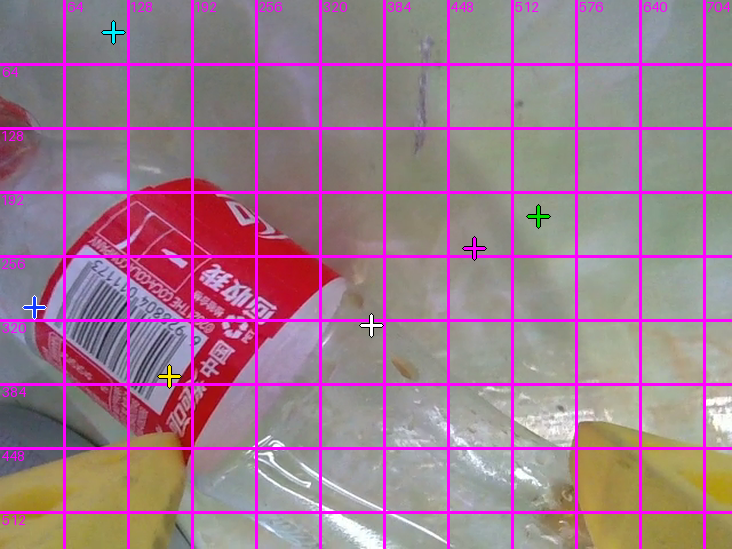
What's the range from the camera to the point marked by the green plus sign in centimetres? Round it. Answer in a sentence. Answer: The z-distance from the camera to the point marked by the green plus sign is 11 cm.
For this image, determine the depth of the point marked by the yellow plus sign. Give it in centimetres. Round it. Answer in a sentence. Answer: The range from the camera to the point marked by the yellow plus sign is 10 cm.
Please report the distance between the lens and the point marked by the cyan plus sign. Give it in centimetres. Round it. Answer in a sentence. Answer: The camera's distance to the point marked by the cyan plus sign comes out to 14 cm.
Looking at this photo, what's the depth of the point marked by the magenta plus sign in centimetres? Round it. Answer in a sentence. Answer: Seen from the camera, the point marked by the magenta plus sign lies at a depth of 12 cm.
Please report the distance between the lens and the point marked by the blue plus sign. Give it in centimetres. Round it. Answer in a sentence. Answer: The z-distance from the camera to the point marked by the blue plus sign is 11 cm.
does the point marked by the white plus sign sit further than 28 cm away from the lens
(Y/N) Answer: N.
